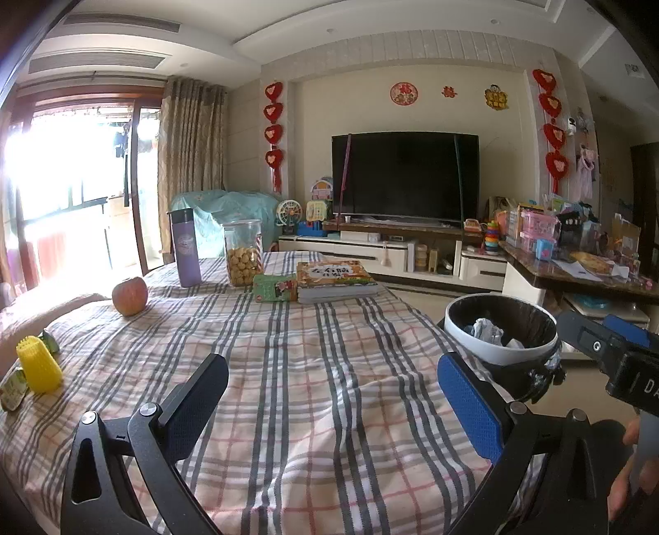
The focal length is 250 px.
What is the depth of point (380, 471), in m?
0.16
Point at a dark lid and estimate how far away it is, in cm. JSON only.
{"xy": [182, 216], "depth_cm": 52.6}
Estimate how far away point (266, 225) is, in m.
2.13
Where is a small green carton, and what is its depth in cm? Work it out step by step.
Location: (274, 287)
Opposite edges: (251, 288), (295, 288)
Size in the image = 295 - 251 = 44 px
Actual size ≈ 8.5 cm
Distance = focal length * actual size / size in the image = 250 * 8.5 / 44 = 48.3 cm
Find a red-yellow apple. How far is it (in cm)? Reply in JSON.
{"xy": [130, 295], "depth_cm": 40.6}
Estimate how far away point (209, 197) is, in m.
2.23
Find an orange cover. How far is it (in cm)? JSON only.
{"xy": [336, 281], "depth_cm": 51.4}
